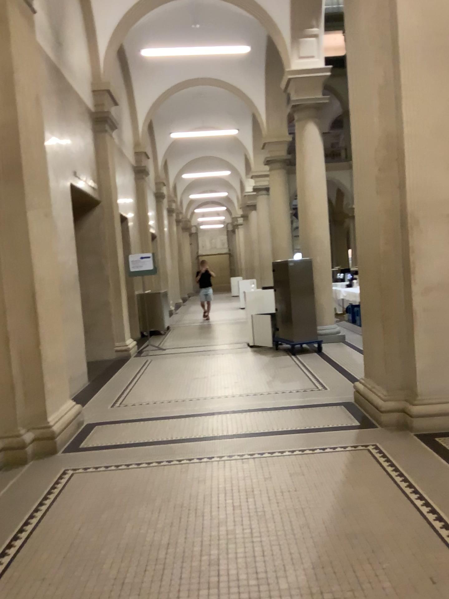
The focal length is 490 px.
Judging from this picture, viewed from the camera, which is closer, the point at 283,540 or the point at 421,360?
the point at 283,540

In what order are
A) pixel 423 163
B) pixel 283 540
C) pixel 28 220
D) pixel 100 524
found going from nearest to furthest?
pixel 283 540 → pixel 100 524 → pixel 423 163 → pixel 28 220

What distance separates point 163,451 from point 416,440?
76.7 inches

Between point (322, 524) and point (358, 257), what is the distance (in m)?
2.51

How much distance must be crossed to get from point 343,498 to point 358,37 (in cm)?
359

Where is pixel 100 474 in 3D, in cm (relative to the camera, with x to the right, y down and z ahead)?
(-90, 128, 357)

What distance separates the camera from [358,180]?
14.0ft

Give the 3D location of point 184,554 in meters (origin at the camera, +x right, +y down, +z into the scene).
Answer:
(-0.20, 1.29, 2.48)

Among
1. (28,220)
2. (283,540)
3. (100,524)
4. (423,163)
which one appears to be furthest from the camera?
(28,220)

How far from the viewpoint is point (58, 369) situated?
453 cm

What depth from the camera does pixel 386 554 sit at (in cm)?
235

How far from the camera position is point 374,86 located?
13.3 ft

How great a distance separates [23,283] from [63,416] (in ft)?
4.16

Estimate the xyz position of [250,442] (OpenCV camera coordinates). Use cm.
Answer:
(20, 116, 397)

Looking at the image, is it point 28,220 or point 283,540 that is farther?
point 28,220

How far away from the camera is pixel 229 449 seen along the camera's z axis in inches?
152

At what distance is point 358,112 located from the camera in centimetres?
420

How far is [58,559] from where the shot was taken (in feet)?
8.25

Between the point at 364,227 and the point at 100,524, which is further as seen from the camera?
the point at 364,227

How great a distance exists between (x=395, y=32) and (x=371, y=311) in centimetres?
230

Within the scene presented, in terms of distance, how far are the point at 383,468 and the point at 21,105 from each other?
13.2 feet

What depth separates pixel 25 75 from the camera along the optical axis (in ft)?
14.2

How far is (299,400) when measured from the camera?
4918 mm
